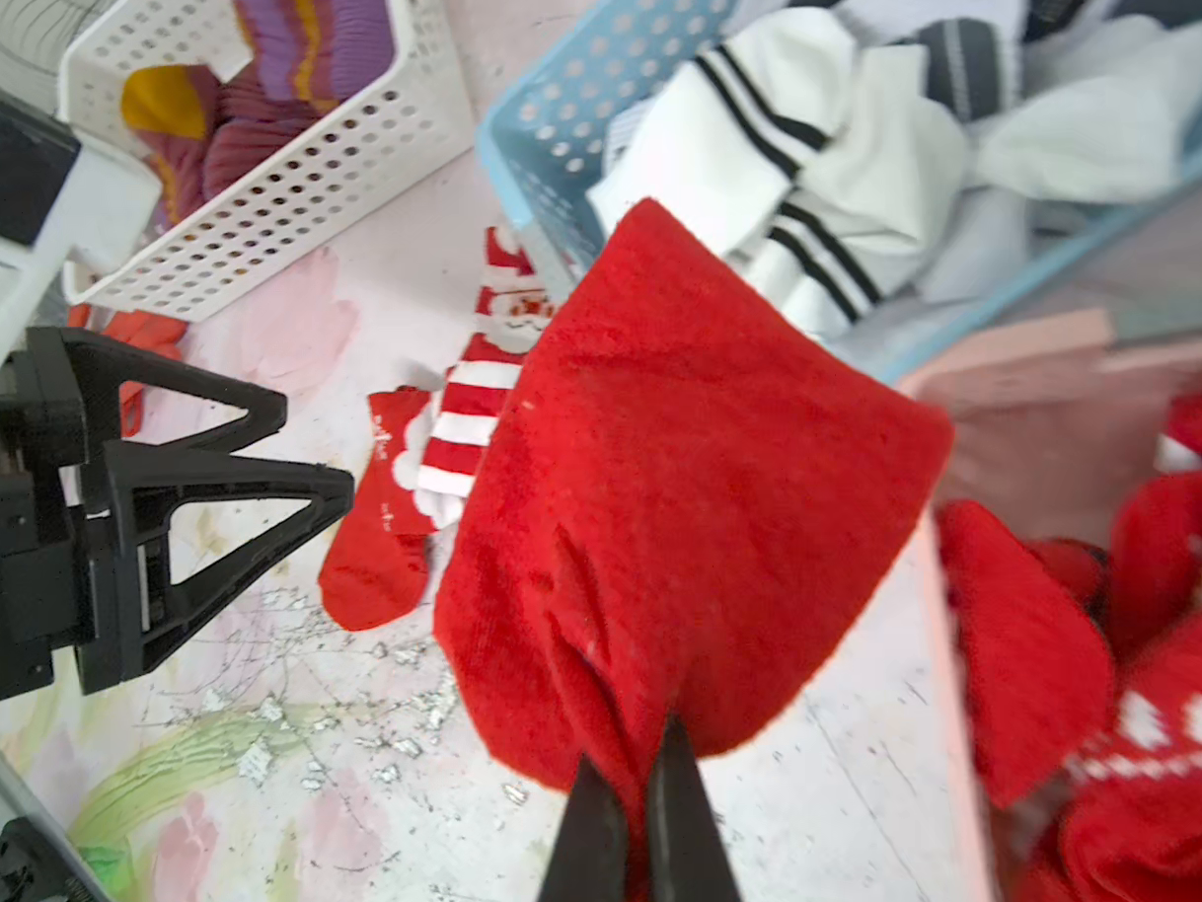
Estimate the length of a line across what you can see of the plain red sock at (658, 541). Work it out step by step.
True size ≈ 6.4 cm
Opposite edges: (498, 425), (825, 662)
Apparent size = √((825 - 498)² + (662 - 425)²) = 404 px
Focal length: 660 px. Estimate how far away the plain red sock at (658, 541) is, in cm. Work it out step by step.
Distance = focal length × true size / apparent size = 660 × 6.4 / 404 = 10.5 cm
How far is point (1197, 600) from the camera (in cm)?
20.1
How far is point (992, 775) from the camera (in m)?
0.20
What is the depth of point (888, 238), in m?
0.25
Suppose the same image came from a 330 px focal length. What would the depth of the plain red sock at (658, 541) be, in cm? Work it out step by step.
Distance = focal length × true size / apparent size = 330 × 6.4 / 404 = 5.2 cm
